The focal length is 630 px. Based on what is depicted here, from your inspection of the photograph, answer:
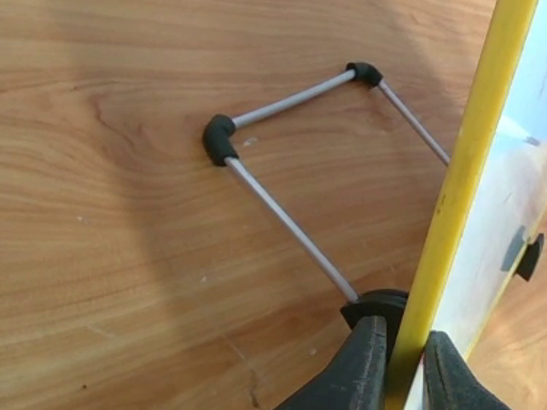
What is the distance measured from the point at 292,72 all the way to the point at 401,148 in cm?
8.3

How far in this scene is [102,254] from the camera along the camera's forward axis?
0.236 m

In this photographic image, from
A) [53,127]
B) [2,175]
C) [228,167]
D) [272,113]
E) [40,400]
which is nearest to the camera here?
[40,400]

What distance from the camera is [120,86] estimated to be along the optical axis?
0.907 feet

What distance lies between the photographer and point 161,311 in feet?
0.779

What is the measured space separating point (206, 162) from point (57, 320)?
0.320 feet

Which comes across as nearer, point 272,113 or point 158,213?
point 158,213

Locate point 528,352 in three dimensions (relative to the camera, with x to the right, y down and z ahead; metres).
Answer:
(0.160, 0.093, 0.371)

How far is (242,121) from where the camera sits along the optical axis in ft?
1.005

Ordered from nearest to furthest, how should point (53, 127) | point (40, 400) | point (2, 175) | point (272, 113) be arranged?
point (40, 400), point (2, 175), point (53, 127), point (272, 113)

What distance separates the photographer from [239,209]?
0.283m

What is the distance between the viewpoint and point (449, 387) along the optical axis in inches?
3.79

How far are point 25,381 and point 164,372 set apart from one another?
0.143 feet

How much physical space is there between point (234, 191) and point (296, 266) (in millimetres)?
43

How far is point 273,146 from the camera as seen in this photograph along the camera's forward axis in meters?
0.315

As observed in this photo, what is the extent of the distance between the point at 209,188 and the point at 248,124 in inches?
1.85

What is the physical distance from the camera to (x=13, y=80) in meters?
0.249

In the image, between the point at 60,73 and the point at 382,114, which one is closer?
the point at 60,73

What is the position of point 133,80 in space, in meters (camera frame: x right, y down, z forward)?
(-0.055, -0.050, 0.282)

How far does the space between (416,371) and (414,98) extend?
32.3 cm

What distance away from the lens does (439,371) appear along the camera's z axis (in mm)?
105

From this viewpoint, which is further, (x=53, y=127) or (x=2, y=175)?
(x=53, y=127)

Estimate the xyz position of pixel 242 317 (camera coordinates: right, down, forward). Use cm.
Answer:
(-1.1, 4.5, 25.7)
